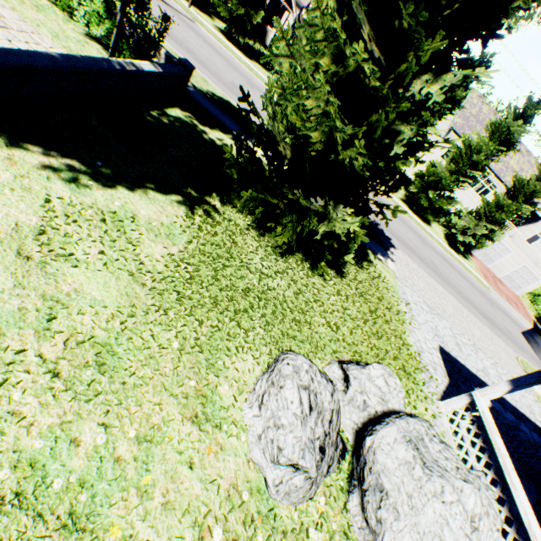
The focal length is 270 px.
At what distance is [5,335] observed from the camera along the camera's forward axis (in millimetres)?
2840

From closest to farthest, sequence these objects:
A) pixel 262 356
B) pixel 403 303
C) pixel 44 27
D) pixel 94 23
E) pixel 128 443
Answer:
pixel 128 443, pixel 262 356, pixel 44 27, pixel 94 23, pixel 403 303

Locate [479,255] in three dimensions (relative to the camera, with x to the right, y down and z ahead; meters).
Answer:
(24.82, -1.76, 32.09)

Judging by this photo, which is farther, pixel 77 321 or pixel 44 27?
pixel 44 27

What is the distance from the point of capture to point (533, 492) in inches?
298

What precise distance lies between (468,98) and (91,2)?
38.4m

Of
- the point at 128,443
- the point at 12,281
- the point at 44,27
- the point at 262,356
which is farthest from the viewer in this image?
the point at 44,27

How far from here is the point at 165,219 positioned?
5.30 metres

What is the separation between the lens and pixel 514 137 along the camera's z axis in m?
20.7

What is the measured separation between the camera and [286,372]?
404cm

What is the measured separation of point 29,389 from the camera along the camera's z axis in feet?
8.86

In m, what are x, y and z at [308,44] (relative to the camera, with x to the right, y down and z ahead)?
(0.67, -3.93, 4.71)

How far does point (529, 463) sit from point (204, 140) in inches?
527

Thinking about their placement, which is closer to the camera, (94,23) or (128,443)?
(128,443)

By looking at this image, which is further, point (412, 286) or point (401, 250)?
point (401, 250)

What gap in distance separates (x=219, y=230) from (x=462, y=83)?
18.5 feet

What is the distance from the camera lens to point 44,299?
10.6ft

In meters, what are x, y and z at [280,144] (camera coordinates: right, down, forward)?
(0.21, -2.78, 5.96)

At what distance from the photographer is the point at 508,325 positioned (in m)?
20.6

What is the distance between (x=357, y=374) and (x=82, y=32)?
38.4 ft

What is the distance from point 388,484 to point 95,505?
3372 mm

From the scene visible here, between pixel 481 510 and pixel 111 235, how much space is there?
6515 millimetres

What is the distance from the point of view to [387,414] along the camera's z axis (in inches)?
195
